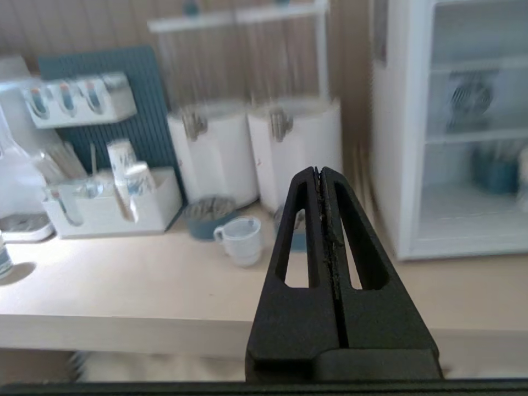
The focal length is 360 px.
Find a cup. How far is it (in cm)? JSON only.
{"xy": [237, 234], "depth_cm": 71.6}
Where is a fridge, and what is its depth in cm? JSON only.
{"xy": [521, 64], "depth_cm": 65.9}
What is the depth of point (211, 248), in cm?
76.5
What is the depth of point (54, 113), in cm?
79.8
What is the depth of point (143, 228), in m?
0.842
